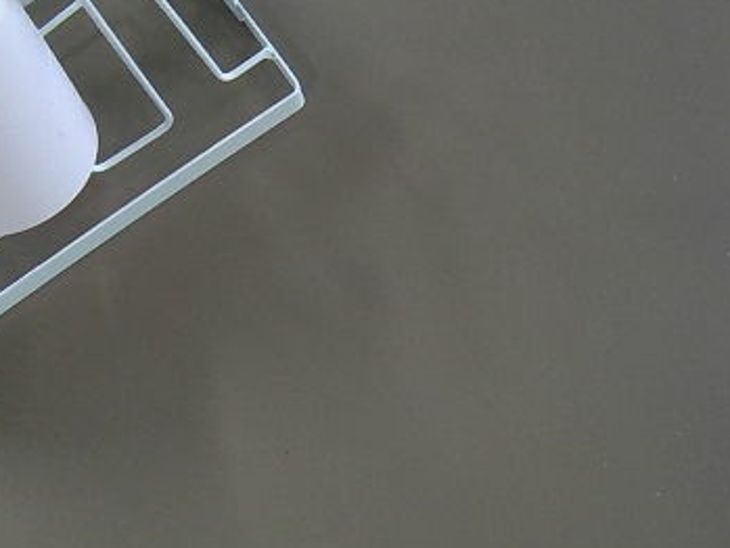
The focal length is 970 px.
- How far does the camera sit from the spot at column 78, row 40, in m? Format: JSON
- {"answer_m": 0.486}
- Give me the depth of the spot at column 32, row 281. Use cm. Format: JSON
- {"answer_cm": 44.8}
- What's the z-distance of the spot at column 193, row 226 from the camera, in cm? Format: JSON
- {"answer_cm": 45.3}
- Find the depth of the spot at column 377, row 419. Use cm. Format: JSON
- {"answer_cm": 41.8}
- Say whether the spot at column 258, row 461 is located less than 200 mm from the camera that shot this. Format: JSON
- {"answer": false}
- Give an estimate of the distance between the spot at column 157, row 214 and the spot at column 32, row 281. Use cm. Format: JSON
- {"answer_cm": 6.3}
